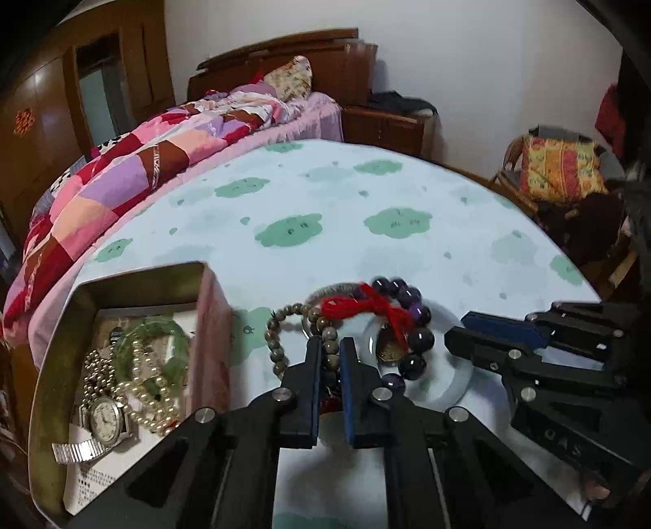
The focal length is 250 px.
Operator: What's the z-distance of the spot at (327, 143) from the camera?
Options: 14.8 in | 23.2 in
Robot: 14.8 in
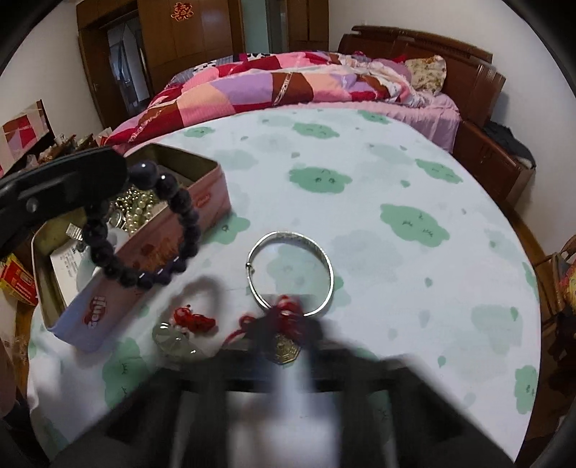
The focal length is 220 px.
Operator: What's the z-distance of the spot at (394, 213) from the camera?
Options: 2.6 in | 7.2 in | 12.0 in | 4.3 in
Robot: 7.2 in
